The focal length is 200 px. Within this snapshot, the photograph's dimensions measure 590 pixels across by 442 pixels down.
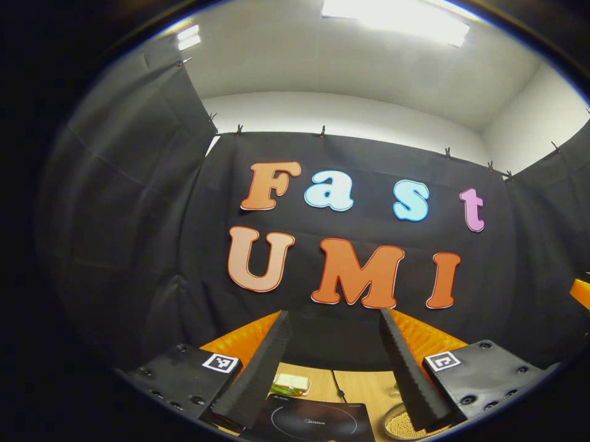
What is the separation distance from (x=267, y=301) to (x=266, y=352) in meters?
0.704

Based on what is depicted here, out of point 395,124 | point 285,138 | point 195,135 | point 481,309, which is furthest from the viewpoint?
point 395,124

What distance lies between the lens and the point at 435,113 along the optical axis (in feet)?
5.646

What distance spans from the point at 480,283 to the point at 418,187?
0.636 meters

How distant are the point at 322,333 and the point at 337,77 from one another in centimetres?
282.1

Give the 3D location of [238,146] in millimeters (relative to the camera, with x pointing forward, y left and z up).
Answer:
(1134, 384, 536)

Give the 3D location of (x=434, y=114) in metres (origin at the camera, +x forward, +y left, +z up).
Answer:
(1.741, -1.792, 1.695)

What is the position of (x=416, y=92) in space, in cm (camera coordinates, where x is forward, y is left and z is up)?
(152.0, -138.8, 184.9)

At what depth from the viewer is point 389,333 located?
3.75 inches

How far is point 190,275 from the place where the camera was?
76.9cm

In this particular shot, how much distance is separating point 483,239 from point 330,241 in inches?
30.28

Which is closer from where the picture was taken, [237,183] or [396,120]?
[237,183]

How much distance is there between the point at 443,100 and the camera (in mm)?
1424

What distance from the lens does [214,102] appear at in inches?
96.42

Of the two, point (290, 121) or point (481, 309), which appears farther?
point (290, 121)

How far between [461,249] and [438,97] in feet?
7.536

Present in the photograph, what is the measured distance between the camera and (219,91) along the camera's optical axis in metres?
2.388

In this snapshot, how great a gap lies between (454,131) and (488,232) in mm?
2072

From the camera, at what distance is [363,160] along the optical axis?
925mm

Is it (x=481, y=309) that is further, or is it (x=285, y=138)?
(x=285, y=138)

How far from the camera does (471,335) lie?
0.454 metres

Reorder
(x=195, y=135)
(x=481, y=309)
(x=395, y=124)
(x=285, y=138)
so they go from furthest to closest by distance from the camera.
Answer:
1. (x=395, y=124)
2. (x=285, y=138)
3. (x=195, y=135)
4. (x=481, y=309)

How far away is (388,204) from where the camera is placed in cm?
78.1
